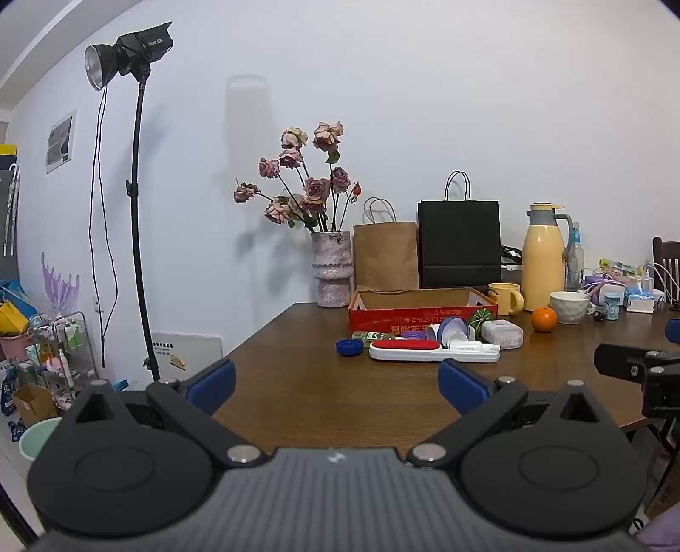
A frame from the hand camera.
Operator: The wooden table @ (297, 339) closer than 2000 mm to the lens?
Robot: Yes.
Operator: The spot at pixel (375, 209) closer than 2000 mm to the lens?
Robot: Yes.
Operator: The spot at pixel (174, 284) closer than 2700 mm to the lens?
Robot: Yes.
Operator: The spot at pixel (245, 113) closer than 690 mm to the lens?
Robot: No.
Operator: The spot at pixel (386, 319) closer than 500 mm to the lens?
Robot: No.
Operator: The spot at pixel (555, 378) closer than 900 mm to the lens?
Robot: Yes.
